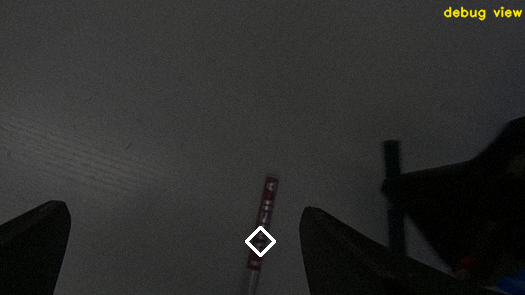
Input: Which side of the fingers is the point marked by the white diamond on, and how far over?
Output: Right 63 millimetres.
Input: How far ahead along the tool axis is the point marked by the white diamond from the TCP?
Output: 125 millimetres.
